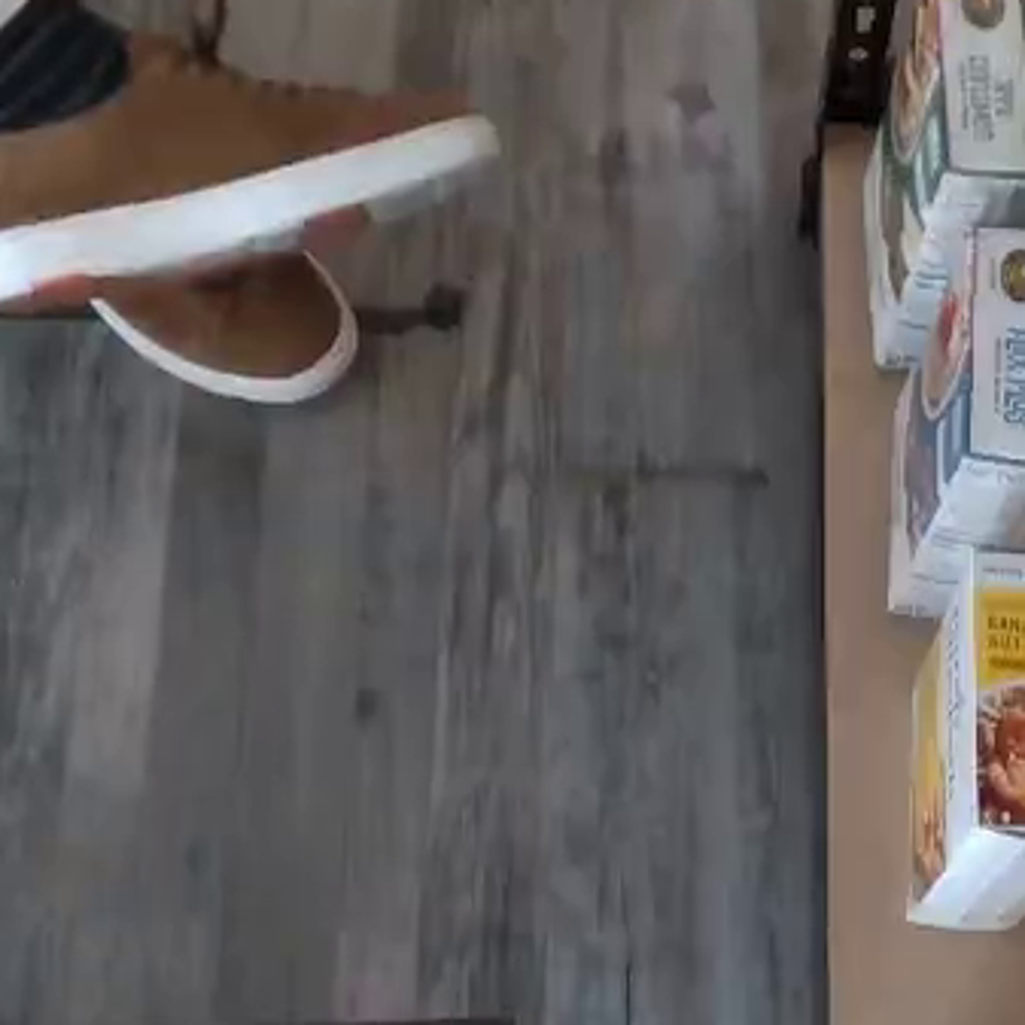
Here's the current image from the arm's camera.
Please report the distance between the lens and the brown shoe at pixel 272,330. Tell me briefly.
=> From the viewpoint of this photo, the brown shoe at pixel 272,330 is 114.3 cm away.
